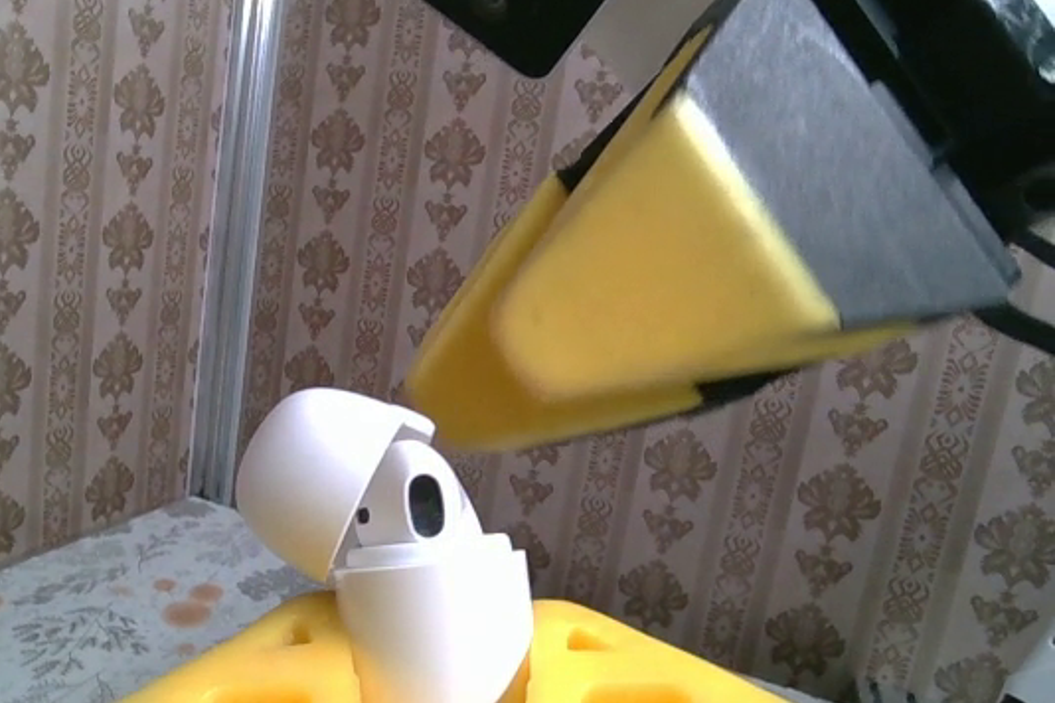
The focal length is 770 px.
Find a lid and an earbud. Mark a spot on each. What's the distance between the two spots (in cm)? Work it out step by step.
Lid: at (315, 453), depth ≈ 7.8 cm
Earbud: at (415, 502), depth ≈ 8.3 cm
Gap across the image ≈ 1.2 cm
Depth gap = 8.3 - 7.8 = 0.5 cm
Straight-line distance = √(gap across the image² + depth gap²) = √(1.2² + 0.5²) = 1.3 cm
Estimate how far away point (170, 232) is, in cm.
84.0
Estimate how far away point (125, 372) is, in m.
0.82
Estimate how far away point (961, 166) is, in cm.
12.8
